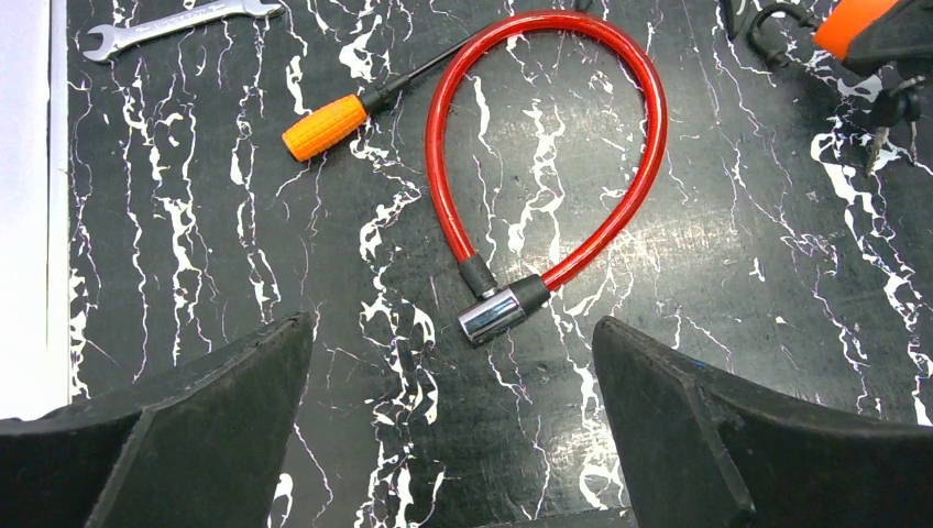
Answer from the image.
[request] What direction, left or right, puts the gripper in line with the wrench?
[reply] Left
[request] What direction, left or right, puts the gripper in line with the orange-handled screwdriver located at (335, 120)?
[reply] Left
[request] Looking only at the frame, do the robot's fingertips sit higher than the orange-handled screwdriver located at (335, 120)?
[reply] No
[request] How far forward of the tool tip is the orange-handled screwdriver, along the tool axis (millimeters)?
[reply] Roughly 220 millimetres
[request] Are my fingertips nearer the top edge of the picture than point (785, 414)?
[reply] Yes
